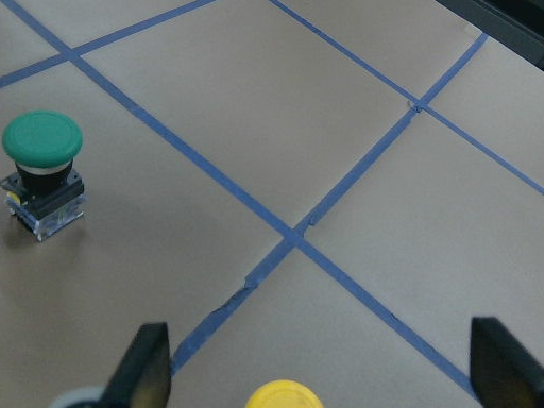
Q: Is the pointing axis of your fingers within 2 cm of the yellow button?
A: Nope
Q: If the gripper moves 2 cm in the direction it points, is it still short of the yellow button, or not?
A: Yep
